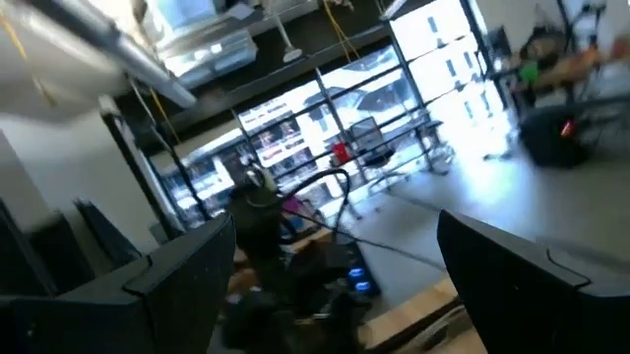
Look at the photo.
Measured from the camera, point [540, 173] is 320.8 centimetres away.
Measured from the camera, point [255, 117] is 476.3 centimetres away.
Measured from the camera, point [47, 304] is 3.8 centimetres away.
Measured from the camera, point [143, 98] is 462.8 centimetres away.
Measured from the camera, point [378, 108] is 483.3 centimetres away.
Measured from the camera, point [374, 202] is 466.7 centimetres away.
